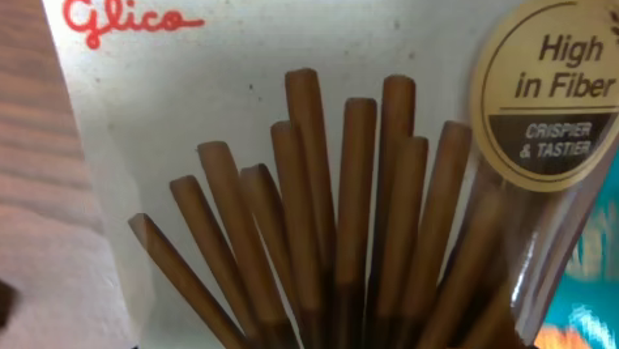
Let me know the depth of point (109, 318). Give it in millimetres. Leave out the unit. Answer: 221
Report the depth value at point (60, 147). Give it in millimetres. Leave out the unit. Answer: 195
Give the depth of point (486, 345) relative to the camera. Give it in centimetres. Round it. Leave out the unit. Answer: 6
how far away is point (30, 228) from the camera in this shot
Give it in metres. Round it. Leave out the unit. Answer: 0.21
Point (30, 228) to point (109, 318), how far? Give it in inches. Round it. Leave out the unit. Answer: 2
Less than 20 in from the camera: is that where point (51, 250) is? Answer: Yep.
